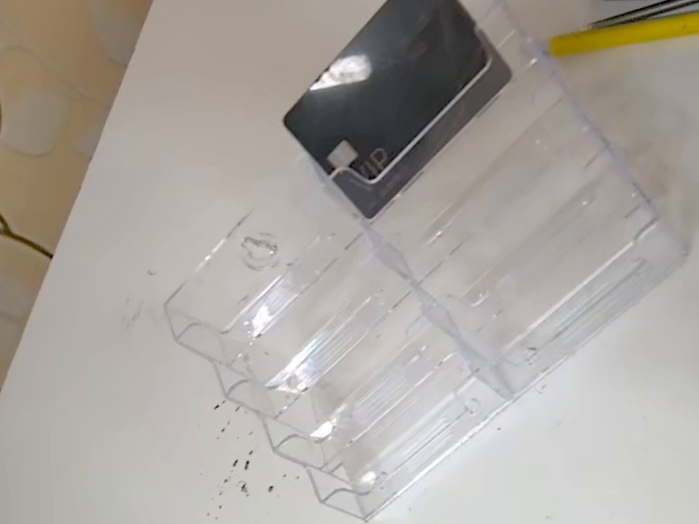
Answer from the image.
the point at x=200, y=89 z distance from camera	58.8 cm
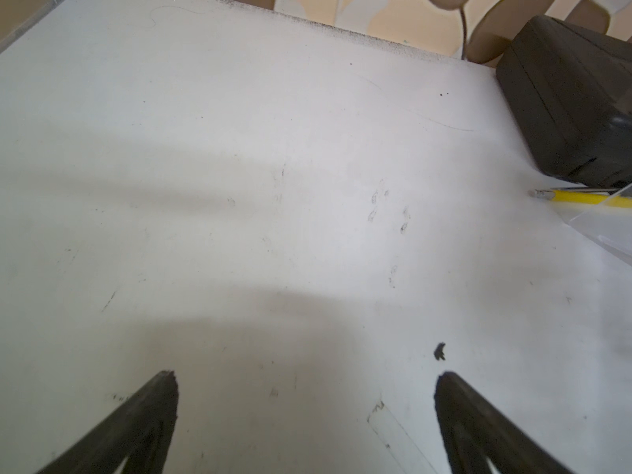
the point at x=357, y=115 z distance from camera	25.0 cm
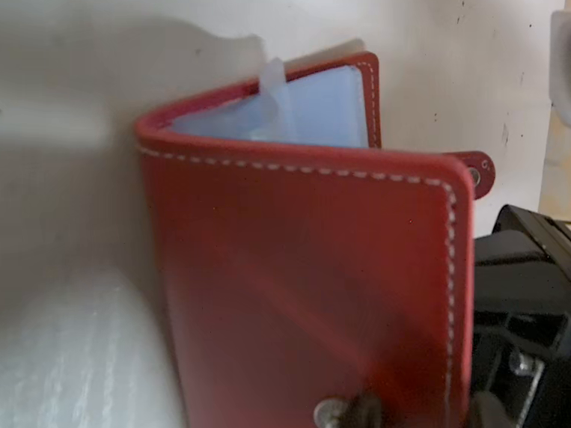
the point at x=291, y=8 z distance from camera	13.6 cm
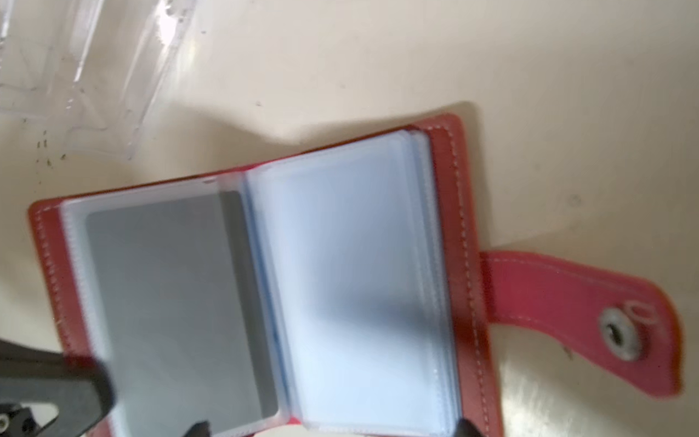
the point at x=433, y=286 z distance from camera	10.8 cm
